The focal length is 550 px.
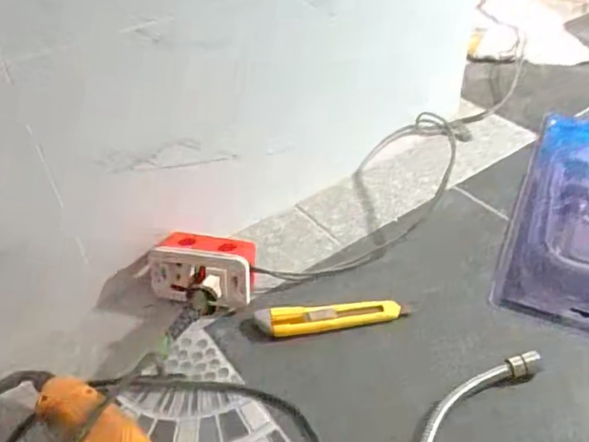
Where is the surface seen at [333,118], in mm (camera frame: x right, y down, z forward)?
(53, -141, 750)

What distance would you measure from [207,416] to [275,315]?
0.12 m

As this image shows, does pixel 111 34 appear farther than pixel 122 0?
Yes

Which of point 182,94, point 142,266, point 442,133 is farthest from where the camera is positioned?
point 442,133

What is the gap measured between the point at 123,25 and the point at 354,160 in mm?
380

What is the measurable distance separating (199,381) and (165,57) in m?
0.35

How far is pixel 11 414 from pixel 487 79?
908 mm

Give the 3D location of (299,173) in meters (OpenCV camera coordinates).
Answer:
(0.008, -0.072, 0.824)

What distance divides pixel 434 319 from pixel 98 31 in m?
0.47

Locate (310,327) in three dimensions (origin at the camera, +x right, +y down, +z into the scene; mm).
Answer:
(17, 111, 569)

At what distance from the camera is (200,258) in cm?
57.7

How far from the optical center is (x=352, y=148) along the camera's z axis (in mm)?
795

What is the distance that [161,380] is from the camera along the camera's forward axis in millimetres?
538

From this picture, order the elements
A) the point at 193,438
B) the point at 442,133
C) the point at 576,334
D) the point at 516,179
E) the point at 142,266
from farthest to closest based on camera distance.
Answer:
the point at 442,133 > the point at 516,179 > the point at 142,266 > the point at 576,334 > the point at 193,438

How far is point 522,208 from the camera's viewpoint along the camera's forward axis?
2.245 feet

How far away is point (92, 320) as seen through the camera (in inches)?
23.12

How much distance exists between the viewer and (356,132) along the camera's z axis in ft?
2.53

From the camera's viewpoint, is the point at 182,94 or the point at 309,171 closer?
the point at 182,94

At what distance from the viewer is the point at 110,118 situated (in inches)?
28.19

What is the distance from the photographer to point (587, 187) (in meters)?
0.68

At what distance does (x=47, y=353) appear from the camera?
1.838 feet

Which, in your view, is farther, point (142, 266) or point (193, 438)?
point (142, 266)

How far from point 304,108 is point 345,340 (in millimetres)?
324
